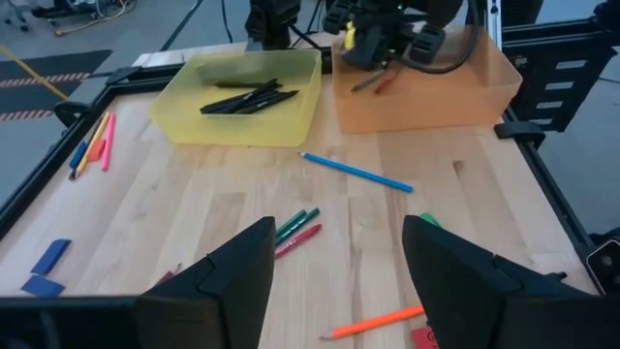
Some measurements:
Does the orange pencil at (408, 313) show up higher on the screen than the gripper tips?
no

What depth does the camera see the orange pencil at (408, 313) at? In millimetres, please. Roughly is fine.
301

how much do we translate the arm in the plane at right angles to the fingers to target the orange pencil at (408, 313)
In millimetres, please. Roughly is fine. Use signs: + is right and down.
82, 170

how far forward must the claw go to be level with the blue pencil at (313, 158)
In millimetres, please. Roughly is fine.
342

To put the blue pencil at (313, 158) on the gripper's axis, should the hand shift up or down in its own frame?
down

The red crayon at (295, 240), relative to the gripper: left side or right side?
left

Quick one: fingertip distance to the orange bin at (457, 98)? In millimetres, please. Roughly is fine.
390

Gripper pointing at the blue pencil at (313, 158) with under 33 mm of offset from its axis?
no

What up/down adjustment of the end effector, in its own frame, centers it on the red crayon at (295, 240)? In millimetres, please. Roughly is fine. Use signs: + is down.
139

